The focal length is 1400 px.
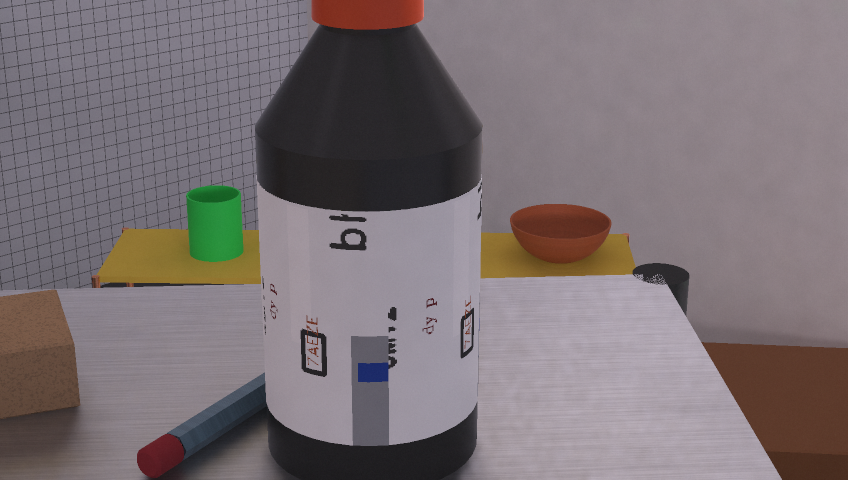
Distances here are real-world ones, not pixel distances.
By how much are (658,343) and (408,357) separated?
13.4 centimetres

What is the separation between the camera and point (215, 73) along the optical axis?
431.6 cm

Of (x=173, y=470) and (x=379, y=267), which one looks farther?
(x=173, y=470)

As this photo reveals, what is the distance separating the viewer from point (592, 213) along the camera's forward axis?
2.199 m

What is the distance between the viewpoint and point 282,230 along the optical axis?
0.374 metres

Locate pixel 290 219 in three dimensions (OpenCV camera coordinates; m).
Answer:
(-0.035, -0.005, 0.370)

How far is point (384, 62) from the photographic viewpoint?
363 millimetres

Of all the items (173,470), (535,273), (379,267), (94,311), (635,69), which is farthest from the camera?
(635,69)

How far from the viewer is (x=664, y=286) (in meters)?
0.529

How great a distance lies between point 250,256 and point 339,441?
5.884ft

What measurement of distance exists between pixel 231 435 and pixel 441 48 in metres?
3.720

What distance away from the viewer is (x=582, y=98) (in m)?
3.740

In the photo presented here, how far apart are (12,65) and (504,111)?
1367mm

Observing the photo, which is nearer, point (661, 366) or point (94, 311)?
point (661, 366)

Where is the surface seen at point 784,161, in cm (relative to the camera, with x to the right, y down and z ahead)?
(85.7, -18.7, 332.7)

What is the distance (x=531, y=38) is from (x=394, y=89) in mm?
3509

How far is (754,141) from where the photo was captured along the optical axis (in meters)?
3.374

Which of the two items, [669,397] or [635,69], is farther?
[635,69]

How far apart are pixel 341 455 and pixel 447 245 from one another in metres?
0.067

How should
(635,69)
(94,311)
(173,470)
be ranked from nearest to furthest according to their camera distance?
(173,470)
(94,311)
(635,69)

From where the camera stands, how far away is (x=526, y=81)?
3.874 meters

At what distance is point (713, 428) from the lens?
0.427m

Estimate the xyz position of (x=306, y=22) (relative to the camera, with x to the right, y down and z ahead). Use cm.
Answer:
(-37.9, -70.1, 451.3)
